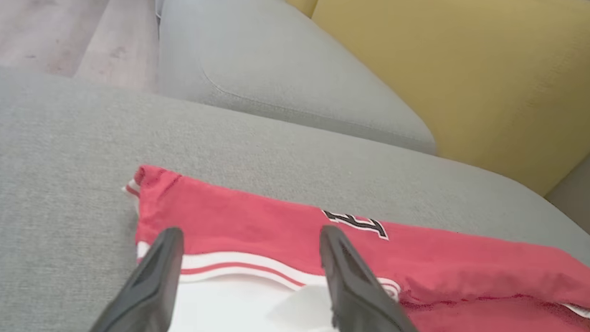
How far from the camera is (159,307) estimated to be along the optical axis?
7.3 cm

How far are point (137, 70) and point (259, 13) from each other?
0.570 meters

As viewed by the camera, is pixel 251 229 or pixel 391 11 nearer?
pixel 251 229

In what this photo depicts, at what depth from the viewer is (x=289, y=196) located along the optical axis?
305mm

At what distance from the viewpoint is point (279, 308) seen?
0.180m

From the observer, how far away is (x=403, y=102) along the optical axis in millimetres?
994

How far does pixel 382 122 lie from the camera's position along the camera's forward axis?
737mm

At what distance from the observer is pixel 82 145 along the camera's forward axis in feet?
0.847

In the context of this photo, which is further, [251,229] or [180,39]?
[180,39]

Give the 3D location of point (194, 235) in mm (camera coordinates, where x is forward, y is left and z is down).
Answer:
(202, 60, 41)

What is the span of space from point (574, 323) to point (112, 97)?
473 millimetres

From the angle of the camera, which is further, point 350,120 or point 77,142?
point 350,120

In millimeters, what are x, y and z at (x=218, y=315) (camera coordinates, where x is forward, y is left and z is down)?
(169, 39, 76)

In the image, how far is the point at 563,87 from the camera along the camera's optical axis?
0.726 meters

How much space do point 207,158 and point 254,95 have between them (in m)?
0.323

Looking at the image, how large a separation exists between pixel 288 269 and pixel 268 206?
5.1 centimetres

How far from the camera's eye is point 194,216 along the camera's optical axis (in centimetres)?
20.7
